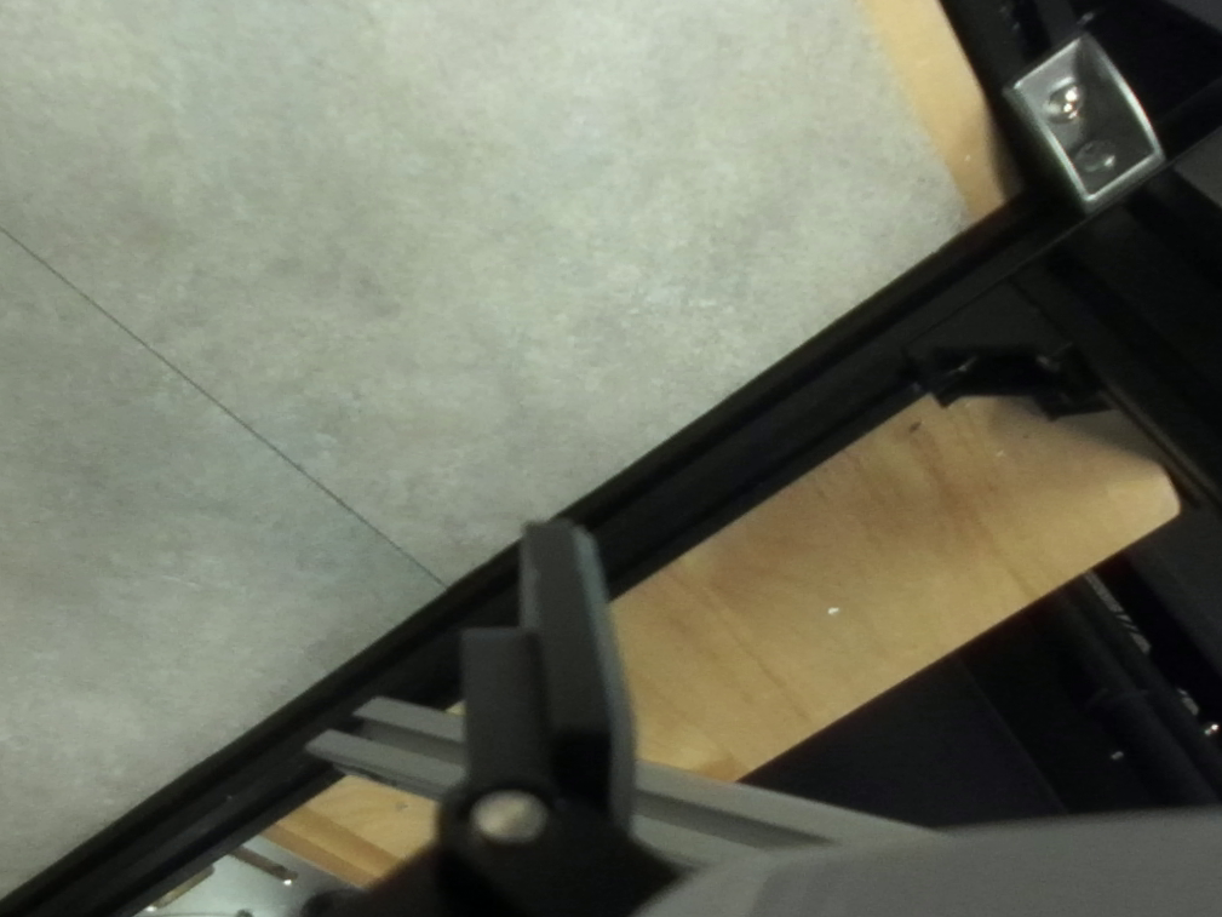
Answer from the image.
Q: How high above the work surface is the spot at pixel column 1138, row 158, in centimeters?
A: around 1.6cm
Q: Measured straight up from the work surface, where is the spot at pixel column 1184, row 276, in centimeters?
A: around 4.5cm
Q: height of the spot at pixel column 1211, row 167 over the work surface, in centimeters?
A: around 2.4cm
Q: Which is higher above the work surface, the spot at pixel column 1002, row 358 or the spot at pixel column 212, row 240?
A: the spot at pixel column 1002, row 358
